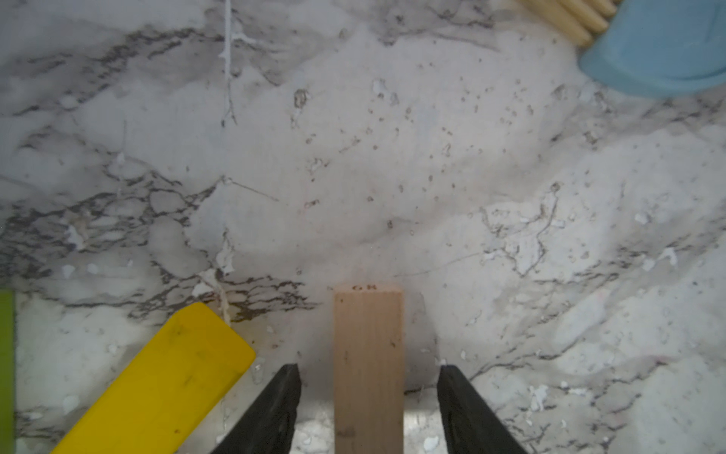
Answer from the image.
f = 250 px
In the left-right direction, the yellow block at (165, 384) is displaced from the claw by 6.6 centimeters left.
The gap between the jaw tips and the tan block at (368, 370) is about 1.3 centimeters.
